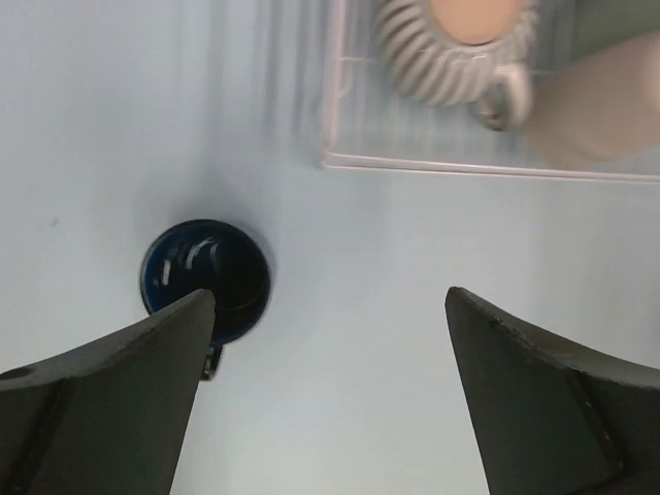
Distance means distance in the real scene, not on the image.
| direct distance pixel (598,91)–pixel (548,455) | 25.0 cm |
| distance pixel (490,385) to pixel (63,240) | 36.5 cm |
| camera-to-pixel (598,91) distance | 24.7 cm |
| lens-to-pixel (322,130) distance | 34.7 cm |
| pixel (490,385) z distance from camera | 10.8 cm |
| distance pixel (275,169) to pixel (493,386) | 28.0 cm |
